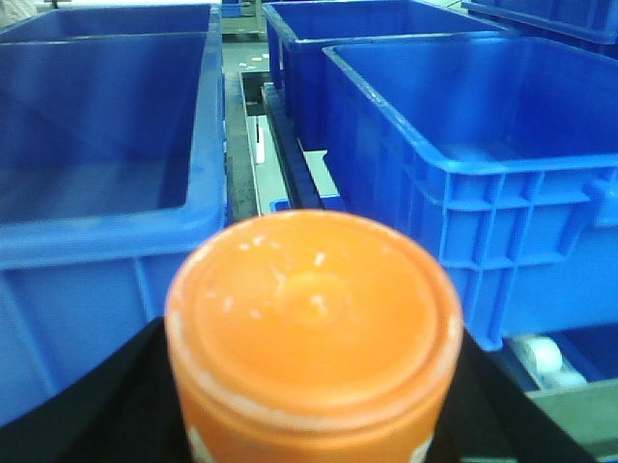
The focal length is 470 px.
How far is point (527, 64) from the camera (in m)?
0.669
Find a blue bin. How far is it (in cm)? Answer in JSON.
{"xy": [475, 145], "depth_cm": 71.7}
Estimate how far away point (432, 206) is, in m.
0.324
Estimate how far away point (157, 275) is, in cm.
24.2
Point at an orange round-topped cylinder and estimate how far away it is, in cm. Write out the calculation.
Position in the image: (314, 322)
Edges: (168, 337), (461, 337)
Span in the image = 461 − 168 = 293 px
Actual span ≈ 4.9 cm
Depth = focal length × actual span ÷ span in the image = 470 × 4.9 ÷ 293 = 7.9 cm
